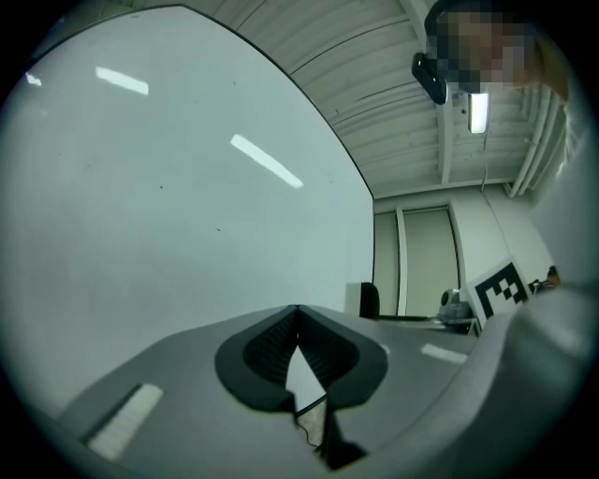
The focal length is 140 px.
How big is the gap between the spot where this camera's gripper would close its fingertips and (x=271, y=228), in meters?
0.128

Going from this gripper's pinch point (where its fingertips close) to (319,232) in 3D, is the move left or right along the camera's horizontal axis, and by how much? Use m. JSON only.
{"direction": "right", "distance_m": 0.035}

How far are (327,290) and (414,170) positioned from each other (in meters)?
1.970

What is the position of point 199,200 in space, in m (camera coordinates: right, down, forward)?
(-0.110, -0.042, 0.135)

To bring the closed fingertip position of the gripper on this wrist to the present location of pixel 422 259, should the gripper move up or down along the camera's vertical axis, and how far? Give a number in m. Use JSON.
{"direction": "down", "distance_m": 0.202}

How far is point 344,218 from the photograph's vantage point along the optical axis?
39.5 cm

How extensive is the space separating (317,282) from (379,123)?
5.271 feet

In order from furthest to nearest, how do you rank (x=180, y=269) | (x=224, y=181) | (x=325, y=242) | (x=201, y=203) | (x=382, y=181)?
(x=382, y=181) → (x=325, y=242) → (x=224, y=181) → (x=201, y=203) → (x=180, y=269)

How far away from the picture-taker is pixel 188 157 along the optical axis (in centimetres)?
12.2

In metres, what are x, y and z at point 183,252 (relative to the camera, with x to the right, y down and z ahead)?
(-0.117, 0.014, 0.120)

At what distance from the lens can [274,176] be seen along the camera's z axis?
21.8cm

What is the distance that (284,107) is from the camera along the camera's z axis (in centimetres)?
24.3

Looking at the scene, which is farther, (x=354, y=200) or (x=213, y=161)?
(x=354, y=200)

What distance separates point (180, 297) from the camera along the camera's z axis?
0.111 meters

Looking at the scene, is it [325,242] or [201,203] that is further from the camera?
[325,242]

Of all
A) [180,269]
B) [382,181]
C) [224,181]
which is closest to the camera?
[180,269]

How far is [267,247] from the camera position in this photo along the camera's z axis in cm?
19.8

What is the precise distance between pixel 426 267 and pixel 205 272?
6.585 ft

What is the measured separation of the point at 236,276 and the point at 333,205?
0.934ft

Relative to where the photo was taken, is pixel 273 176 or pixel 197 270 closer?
pixel 197 270

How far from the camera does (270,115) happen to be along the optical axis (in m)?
0.214

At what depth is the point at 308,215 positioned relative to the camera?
0.274 metres

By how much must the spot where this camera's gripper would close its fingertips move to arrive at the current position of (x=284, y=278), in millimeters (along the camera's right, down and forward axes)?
(-32, 9, 105)

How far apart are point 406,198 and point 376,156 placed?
0.741m

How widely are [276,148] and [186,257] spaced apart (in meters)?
0.220

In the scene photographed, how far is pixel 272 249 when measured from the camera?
205mm

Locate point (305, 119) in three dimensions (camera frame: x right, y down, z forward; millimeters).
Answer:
(16, -304, 297)
